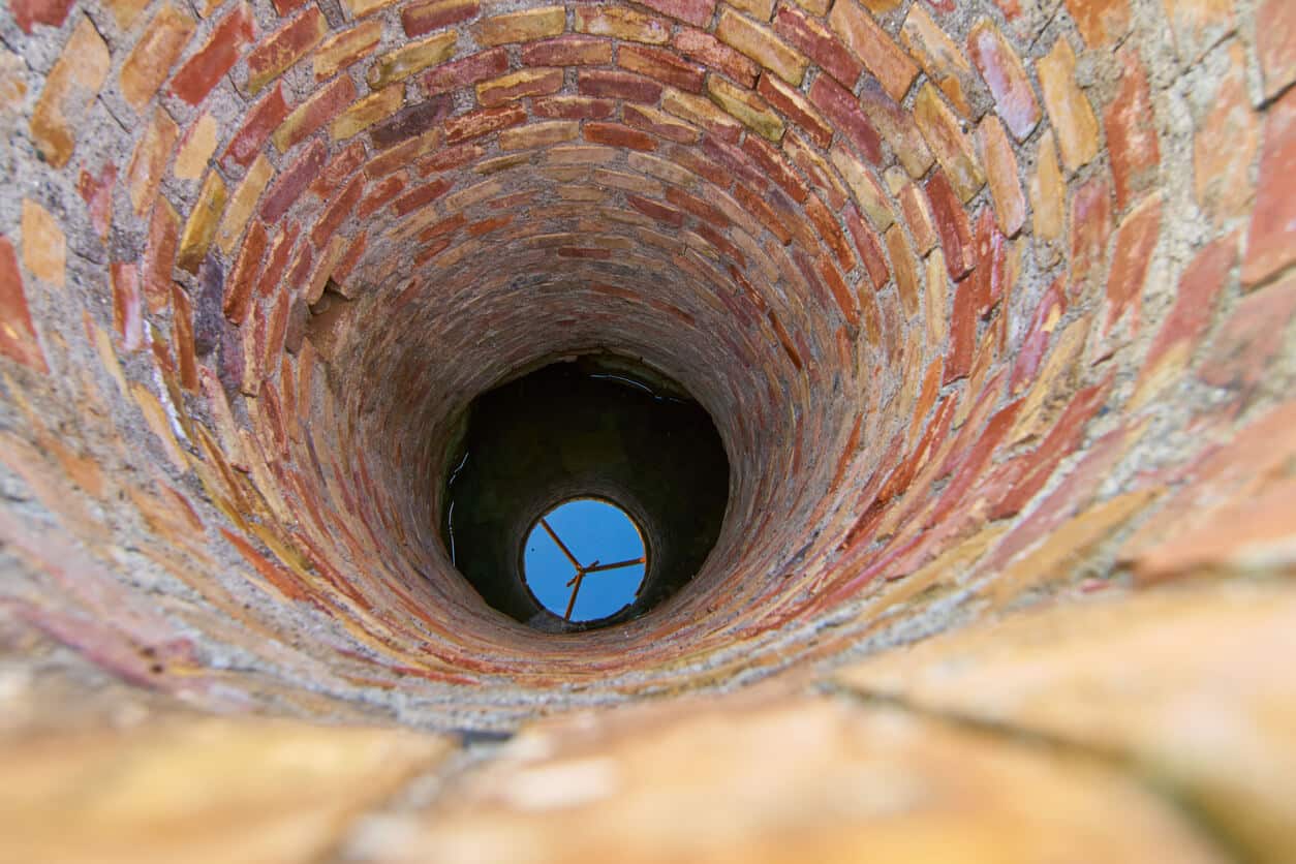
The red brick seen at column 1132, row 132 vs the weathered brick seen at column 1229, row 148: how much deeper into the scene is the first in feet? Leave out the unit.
0.5
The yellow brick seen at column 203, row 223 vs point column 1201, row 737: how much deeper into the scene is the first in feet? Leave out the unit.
3.3
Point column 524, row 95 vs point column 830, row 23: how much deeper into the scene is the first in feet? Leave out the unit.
1.2
